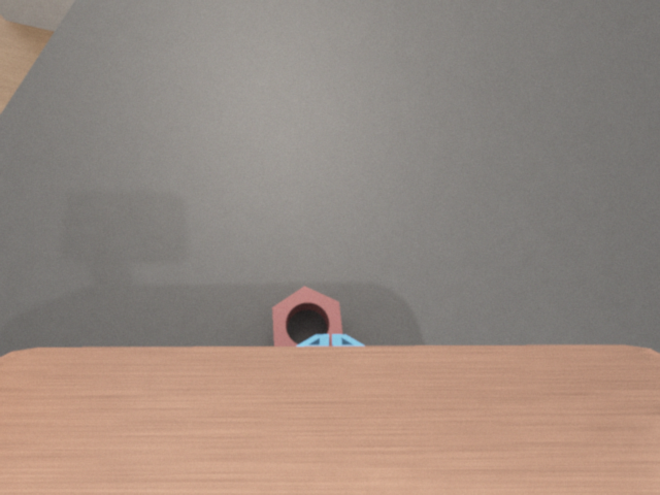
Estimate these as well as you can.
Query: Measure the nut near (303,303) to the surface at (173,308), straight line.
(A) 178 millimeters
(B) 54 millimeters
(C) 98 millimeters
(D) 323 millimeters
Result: (B) 54 millimeters
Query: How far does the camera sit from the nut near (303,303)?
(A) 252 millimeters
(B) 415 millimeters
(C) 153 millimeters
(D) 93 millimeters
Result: (C) 153 millimeters
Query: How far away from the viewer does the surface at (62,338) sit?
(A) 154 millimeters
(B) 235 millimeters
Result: (A) 154 millimeters
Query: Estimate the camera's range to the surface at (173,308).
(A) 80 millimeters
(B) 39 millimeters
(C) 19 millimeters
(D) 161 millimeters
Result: (D) 161 millimeters
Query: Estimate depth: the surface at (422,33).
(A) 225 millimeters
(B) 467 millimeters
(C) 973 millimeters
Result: (A) 225 millimeters
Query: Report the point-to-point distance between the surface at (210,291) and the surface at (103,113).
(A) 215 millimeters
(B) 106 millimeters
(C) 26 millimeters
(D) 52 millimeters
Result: (B) 106 millimeters
